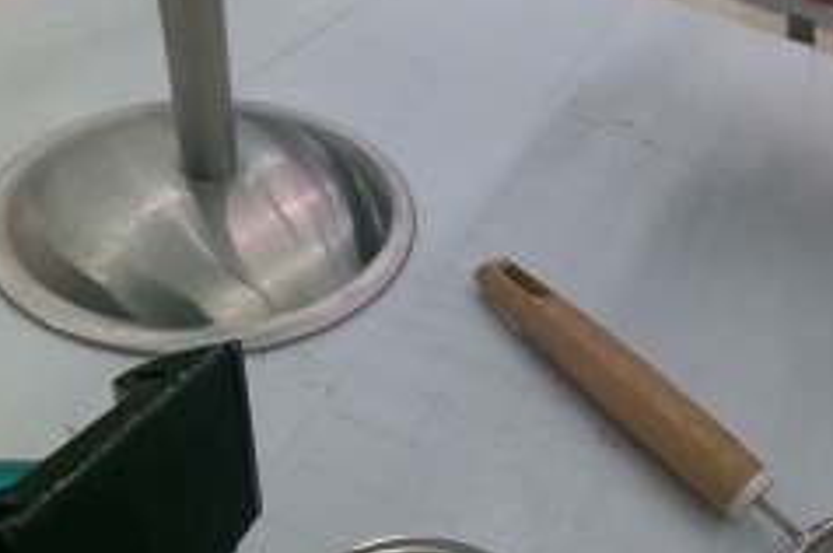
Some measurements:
how big is the wooden handle lengthwise
Answer in a sentence. Answer: Judging from the image, the wooden handle is about 119 mm long.
what is distance of the wooden handle to the camera
Answer in a sentence. Answer: Seen from the camera, the wooden handle lies at a depth of 241 mm.
Would you mind estimating how wide the wooden handle is? Answer in a sentence. Answer: The true width of the wooden handle is 20 mm.
